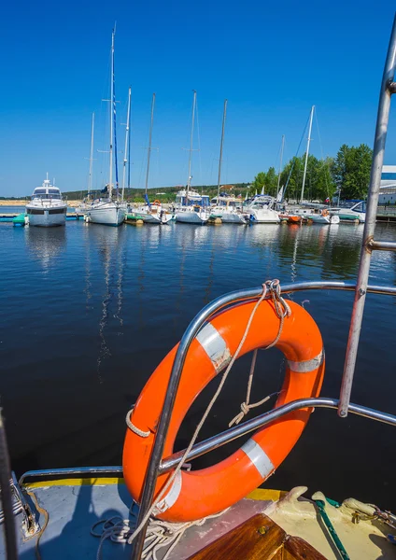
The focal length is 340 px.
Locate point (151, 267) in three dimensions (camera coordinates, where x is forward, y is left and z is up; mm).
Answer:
(13836, 1889, 515)

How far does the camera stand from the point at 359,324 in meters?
1.71

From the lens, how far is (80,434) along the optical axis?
394 cm

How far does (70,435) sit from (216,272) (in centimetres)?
984

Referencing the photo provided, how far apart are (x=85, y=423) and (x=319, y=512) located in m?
2.86

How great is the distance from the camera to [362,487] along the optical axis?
3396 mm

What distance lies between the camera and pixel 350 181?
2362 inches

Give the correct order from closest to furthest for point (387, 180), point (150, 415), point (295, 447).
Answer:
1. point (150, 415)
2. point (295, 447)
3. point (387, 180)

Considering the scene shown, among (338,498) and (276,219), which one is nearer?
(338,498)

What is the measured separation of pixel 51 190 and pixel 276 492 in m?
30.2

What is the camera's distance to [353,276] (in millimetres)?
12961

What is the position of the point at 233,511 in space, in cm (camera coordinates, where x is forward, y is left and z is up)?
(229, -24, -157)

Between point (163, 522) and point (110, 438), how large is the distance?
199 centimetres

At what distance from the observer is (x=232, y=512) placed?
2275mm

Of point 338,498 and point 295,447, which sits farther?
point 295,447

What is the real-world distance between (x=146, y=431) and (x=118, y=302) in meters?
7.18

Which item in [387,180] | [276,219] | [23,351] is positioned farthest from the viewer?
[387,180]

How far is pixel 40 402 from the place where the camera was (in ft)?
14.5

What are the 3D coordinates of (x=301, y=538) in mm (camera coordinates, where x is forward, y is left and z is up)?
(2041, -622, -1556)

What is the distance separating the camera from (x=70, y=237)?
22.1 metres

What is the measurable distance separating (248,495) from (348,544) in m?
0.67

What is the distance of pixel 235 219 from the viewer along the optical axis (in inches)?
1555

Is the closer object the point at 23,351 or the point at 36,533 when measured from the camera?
the point at 36,533
